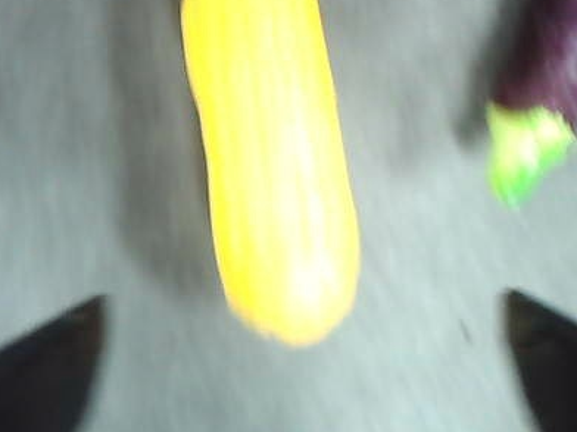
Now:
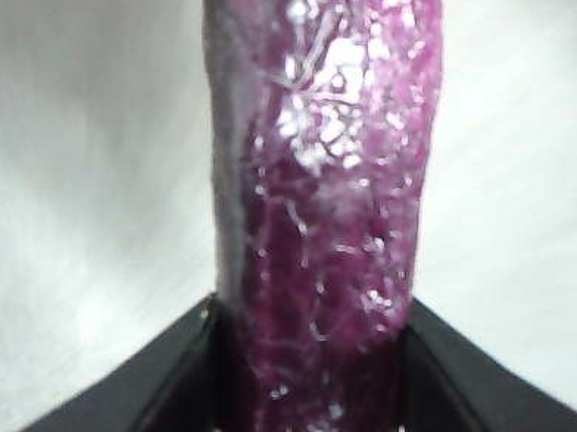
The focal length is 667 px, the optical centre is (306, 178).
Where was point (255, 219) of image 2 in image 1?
moved
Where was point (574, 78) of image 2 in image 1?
out of view
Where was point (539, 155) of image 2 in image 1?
out of view
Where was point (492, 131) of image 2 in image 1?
out of view
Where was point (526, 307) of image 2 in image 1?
out of view
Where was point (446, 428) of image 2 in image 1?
on the gripper
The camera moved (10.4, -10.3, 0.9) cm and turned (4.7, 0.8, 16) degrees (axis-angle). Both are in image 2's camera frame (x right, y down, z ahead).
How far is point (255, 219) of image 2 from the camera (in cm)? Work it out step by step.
Match in image 1: it moved, so can't triangulate
Depth by eye ≈ 9.8 cm
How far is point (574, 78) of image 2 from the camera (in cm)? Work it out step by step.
Match in image 1: out of view, so can't triangulate
Depth by eye ≈ 25.9 cm
